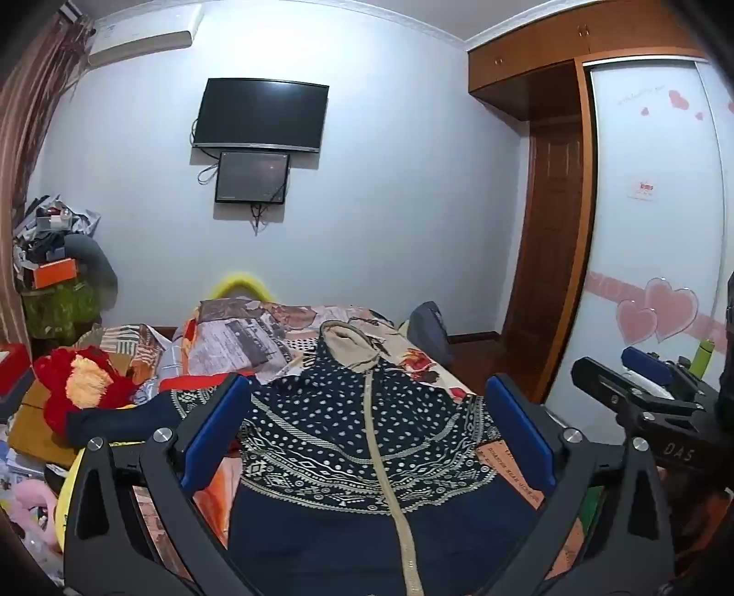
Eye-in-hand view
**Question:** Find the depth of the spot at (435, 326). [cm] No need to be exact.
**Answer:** 182

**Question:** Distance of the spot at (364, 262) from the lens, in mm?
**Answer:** 1751

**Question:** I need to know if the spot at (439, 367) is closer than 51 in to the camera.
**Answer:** Yep.

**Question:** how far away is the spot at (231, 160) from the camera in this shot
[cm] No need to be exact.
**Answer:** 123

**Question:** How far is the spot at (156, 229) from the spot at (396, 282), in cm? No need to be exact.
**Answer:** 156

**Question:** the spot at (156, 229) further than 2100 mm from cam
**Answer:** Nope.

